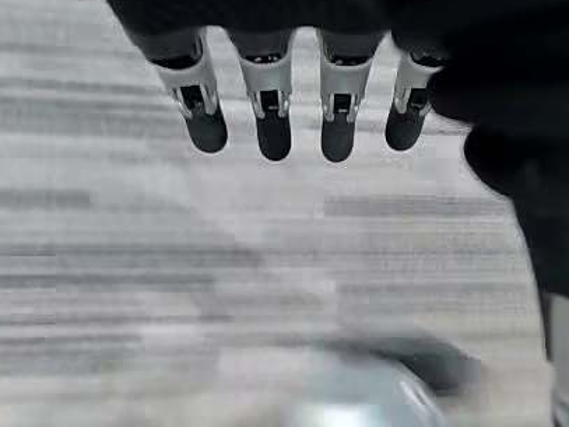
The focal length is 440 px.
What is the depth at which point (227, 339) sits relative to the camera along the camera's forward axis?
2.038 feet

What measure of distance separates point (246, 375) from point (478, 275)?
0.385 metres

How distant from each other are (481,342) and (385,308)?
16.4cm

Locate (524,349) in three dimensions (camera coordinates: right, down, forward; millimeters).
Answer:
(379, 214, 641)

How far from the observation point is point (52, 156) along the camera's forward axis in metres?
0.651

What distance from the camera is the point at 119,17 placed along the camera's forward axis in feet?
0.305

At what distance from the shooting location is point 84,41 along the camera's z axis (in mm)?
682

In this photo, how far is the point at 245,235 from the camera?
2.119ft

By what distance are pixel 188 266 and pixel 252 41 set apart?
1.748ft

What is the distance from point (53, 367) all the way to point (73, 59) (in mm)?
425

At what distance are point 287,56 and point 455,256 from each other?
1.902 ft

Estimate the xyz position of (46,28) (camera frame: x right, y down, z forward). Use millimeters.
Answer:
(-329, -256, 683)

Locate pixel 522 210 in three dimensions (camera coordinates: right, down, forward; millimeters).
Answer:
(36, 0, 64)

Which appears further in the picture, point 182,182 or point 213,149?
point 182,182

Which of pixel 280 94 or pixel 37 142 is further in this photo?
pixel 37 142

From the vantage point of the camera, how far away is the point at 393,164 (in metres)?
0.676

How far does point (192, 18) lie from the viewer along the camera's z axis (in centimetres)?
8.6

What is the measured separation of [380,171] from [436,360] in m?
0.303

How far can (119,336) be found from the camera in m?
0.615

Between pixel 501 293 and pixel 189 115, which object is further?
pixel 501 293

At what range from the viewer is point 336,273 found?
64.3cm
